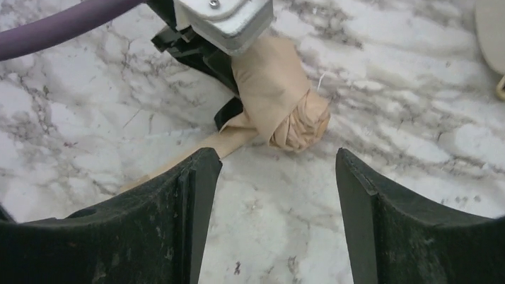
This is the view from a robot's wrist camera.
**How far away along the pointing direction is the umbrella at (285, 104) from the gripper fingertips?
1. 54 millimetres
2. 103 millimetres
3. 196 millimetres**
2. 103 millimetres

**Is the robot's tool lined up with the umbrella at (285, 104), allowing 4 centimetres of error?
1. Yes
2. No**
2. No

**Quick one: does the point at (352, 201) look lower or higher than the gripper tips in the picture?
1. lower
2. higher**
1. lower

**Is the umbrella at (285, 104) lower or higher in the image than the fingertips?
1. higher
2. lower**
1. higher

